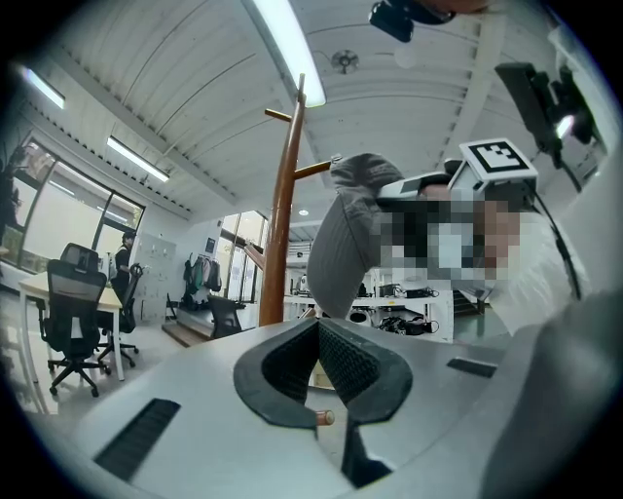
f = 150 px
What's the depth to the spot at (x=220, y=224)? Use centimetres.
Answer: That's 421.9 centimetres.
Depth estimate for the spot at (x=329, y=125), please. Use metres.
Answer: Around 1.366 metres.
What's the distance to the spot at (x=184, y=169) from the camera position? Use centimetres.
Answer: Approximately 168.0 centimetres.
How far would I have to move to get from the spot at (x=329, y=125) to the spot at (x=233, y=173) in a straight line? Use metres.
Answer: Somewhere around 1.700 metres.
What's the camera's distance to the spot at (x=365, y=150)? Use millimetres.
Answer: Looks like 1659 millimetres.
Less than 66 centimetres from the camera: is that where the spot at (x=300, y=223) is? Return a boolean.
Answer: False
